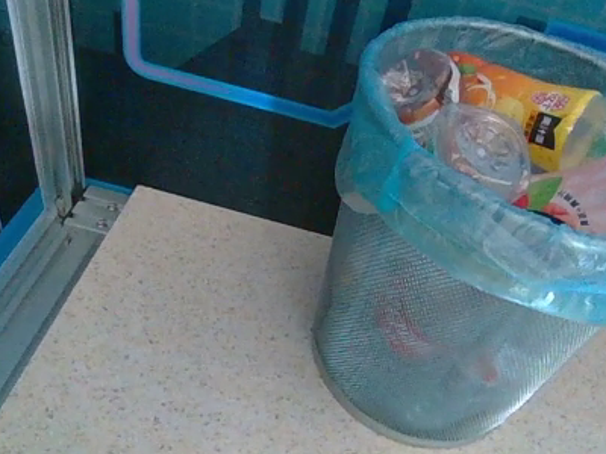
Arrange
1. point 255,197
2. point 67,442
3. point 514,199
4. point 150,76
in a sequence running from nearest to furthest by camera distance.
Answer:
point 514,199, point 67,442, point 150,76, point 255,197

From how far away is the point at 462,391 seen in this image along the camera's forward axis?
0.437m

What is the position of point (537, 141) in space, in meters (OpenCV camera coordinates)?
(0.164, -0.059, 0.415)

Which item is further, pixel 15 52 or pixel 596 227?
pixel 15 52

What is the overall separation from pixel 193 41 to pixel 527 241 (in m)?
0.394

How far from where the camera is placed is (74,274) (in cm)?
60.0

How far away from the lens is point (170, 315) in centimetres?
56.7

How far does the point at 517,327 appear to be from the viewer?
374 millimetres

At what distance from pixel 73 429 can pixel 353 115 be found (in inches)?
13.01

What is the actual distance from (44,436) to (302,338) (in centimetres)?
24.3

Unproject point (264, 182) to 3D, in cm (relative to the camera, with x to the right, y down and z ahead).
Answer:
(-4.3, -4.8, 66.2)

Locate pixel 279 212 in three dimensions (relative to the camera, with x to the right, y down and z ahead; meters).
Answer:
(-0.027, -0.015, 0.685)

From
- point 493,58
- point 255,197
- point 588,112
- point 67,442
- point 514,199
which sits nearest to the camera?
point 514,199

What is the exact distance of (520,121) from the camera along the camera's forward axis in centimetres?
42.3

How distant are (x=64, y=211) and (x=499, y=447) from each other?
526mm

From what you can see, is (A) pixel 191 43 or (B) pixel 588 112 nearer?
(B) pixel 588 112

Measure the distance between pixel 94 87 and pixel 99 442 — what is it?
0.359m

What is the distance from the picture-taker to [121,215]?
2.135 ft

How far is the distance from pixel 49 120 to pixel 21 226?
0.119 meters

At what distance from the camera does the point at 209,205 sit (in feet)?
2.265

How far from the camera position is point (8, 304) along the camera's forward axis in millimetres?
564

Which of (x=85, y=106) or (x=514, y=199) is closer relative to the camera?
(x=514, y=199)

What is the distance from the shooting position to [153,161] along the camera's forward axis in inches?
26.50
